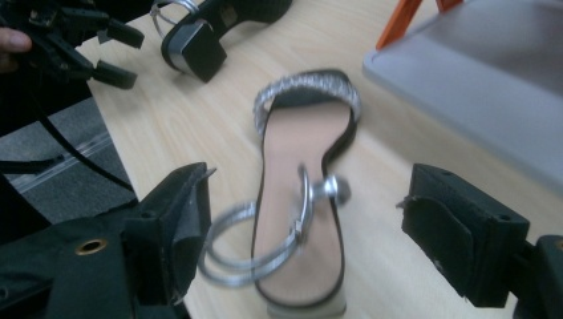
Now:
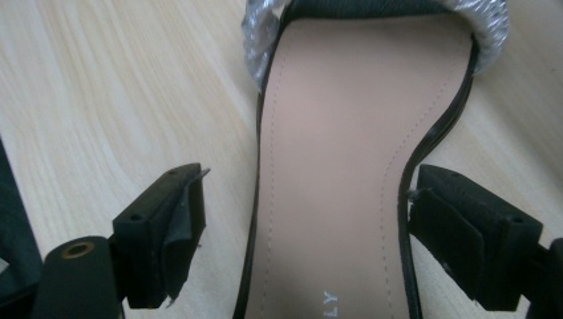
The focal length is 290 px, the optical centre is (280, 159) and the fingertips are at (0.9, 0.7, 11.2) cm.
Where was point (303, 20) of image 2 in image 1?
[279, 109]
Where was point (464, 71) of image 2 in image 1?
[348, 119]
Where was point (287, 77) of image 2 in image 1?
[274, 131]
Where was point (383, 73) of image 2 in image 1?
[317, 125]
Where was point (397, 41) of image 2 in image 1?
[321, 113]
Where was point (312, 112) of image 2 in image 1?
[287, 142]
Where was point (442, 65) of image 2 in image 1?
[339, 118]
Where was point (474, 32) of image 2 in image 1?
[350, 105]
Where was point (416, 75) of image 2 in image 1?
[331, 124]
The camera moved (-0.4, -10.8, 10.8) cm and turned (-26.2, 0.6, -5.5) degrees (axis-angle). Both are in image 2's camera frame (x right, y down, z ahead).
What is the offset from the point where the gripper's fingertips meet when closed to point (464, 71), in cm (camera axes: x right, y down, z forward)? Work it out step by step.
In image 1: (348, 119)
Lens distortion: small
Corrected for the turn = (348, 119) rotated by (26.2, -0.6, 5.5) degrees = (369, -28)
Shift in y = -28 − 71 = -99 px
Pixels from centre = -28 − 159 = -187 px
Depth = (focal length × move down − pixels from centre × move ahead) / shift = (290 × (-10.8) − (-187) × 10.8) / (-99) = (-3132 − (-2019.6)) / (-99) = -1112.4 / (-99) = 11.2 cm
Right of the camera = (x − centre x) × depth / focal length = (464 − 280) × 11.2 / 290 = 7.1 cm
Down from the camera = (y − centre y) × depth / focal length = (71 − 159) × 11.2 / 290 = -3.4 cm
From the fingertips = (right, down, depth) − fingertips = (7.1, -3.4, 11.2) − (0.9, 0.7, 11.2) = (6.2, -4.1, 0.0) cm
Between the fingers? no
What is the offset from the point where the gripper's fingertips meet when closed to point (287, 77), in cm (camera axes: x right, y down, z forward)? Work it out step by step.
In image 1: (274, 131)
Lens distortion: small
Corrected for the turn = (274, 131) rotated by (26.2, -0.6, 5.5) degrees = (280, -21)
Shift in y = -21 − 77 = -98 px
Pixels from centre = -21 − 159 = -180 px
Depth = (focal length × move down − pixels from centre × move ahead) / shift = (290 × (-10.8) − (-180) × 10.8) / (-98) = (-3132 − (-1944)) / (-98) = -1188 / (-98) = 12.1 cm
Right of the camera = (x − centre x) × depth / focal length = (287 − 280) × 12.1 / 290 = 0.3 cm
Down from the camera = (y − centre y) × depth / focal length = (77 − 159) × 12.1 / 290 = -3.4 cm
From the fingertips = (right, down, depth) − fingertips = (0.3, -3.4, 12.1) − (0.9, 0.7, 11.2) = (-0.6, -4.1, 0.9) cm
Between the fingers? no
